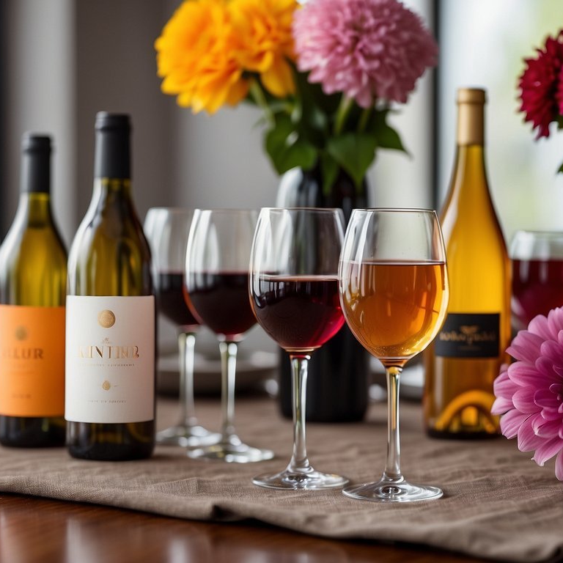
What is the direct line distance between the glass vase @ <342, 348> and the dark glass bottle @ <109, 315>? Best guess: 32 centimetres.
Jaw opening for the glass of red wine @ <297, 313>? Probably around 6 centimetres.
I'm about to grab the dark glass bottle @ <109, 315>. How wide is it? 7 centimetres
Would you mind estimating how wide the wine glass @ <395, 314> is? Maybe 7 centimetres.
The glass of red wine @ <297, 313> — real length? Looks like 21 centimetres.
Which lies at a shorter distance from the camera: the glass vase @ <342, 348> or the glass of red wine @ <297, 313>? It looks like the glass of red wine is nearer.
